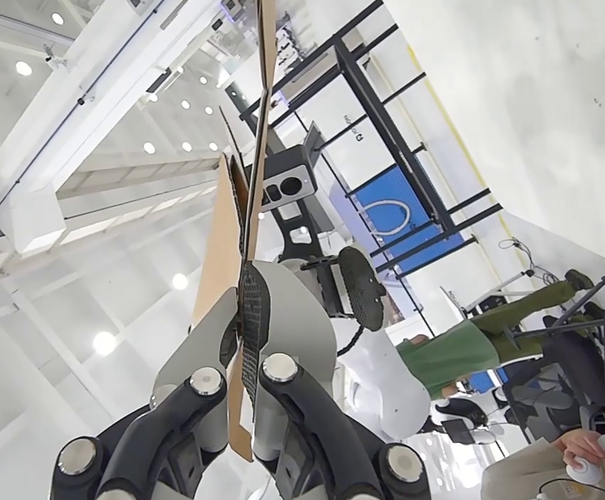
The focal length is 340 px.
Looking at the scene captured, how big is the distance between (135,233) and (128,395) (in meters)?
2.223

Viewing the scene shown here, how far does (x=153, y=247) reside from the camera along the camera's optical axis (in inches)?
183.82

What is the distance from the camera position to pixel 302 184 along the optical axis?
28.2 centimetres

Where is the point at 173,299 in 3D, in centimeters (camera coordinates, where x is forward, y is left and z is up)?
(443.1, 179.4, -67.0)

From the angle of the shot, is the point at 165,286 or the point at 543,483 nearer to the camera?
the point at 543,483

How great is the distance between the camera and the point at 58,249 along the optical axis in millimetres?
3613

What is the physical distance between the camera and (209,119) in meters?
6.183

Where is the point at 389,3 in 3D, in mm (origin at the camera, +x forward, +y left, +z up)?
(526, -123, 355)

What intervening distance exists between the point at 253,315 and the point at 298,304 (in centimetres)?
1.7

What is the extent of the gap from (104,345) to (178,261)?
1723mm

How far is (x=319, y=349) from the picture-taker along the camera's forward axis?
0.323 ft

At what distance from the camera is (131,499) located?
0.051 meters

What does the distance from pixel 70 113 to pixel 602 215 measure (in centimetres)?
403.4

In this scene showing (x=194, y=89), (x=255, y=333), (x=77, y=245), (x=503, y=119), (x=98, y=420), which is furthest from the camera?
(x=194, y=89)

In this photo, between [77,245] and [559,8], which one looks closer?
[559,8]

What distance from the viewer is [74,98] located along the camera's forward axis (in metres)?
3.092

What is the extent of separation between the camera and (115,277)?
3.987 metres

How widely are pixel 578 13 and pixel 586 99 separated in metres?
0.067

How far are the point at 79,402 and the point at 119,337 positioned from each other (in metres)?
0.812

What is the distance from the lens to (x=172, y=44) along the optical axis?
3.360 metres

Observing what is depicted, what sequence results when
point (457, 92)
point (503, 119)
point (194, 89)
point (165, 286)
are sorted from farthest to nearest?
1. point (194, 89)
2. point (165, 286)
3. point (457, 92)
4. point (503, 119)

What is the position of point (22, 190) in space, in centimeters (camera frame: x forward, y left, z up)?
(309.1, 281.3, 60.7)

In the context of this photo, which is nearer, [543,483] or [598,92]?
[598,92]
